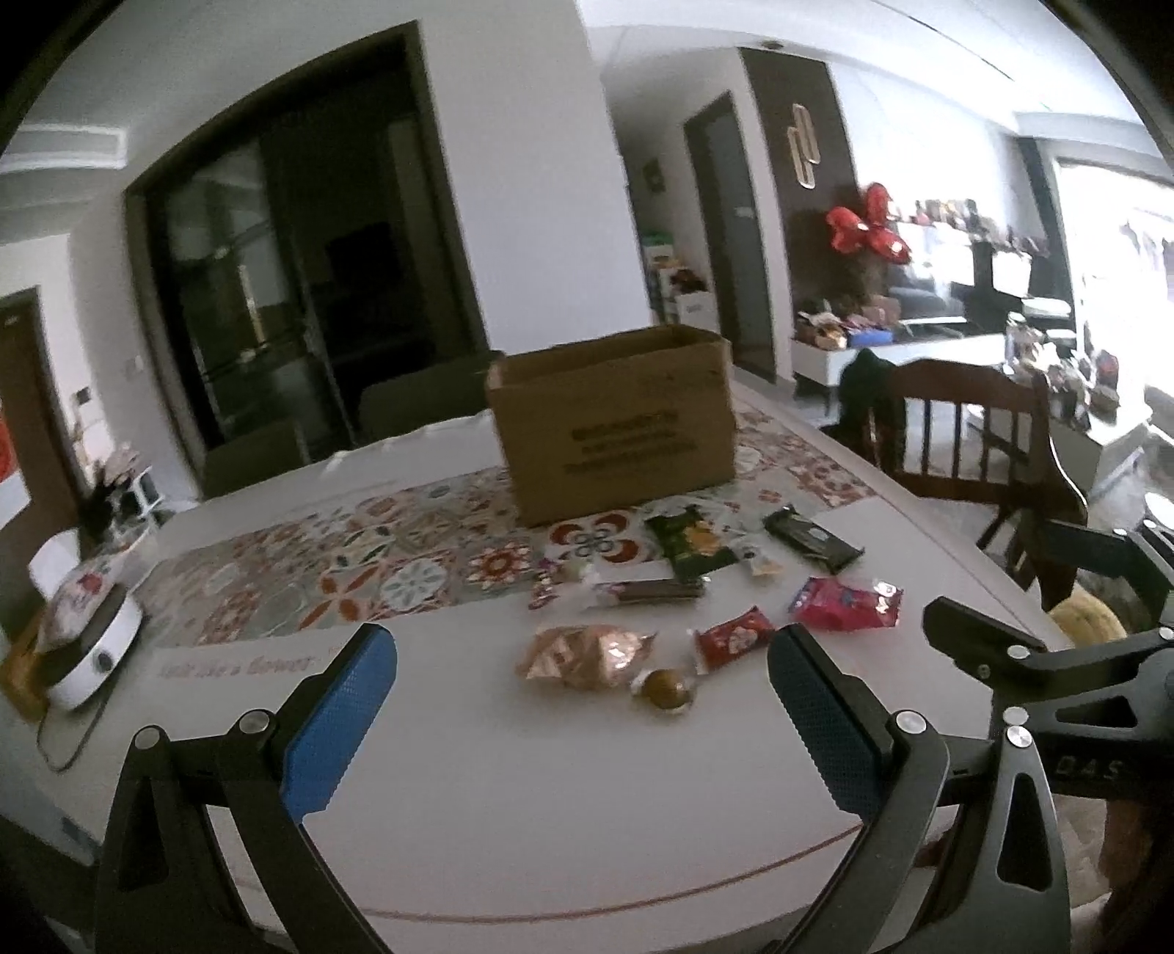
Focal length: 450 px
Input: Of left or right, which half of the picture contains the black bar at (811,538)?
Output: right
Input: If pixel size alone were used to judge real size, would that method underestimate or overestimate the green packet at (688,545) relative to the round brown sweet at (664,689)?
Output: underestimate
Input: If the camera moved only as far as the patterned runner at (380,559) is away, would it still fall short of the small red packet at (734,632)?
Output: no
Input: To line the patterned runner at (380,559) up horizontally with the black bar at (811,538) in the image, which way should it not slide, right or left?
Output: left
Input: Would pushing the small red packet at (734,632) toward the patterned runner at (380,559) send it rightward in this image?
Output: no
